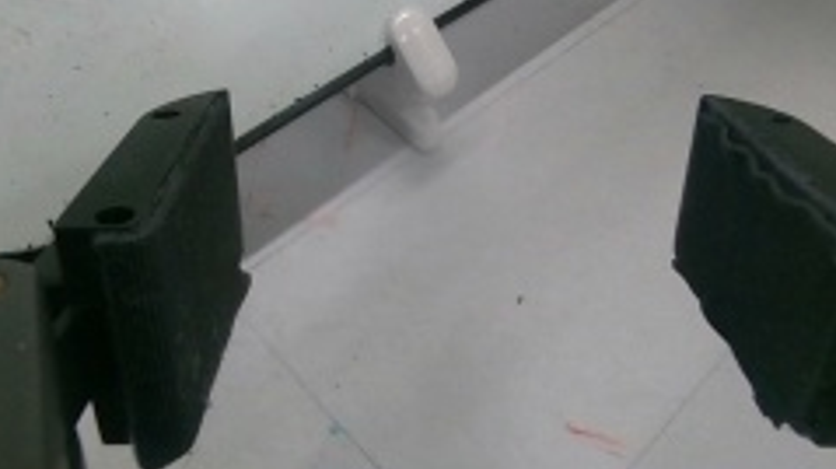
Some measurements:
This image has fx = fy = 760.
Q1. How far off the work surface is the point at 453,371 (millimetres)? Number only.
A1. 0

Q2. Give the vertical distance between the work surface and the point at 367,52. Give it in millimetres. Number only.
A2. 33

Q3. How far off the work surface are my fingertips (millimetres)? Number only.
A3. 74

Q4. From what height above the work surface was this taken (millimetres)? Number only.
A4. 160

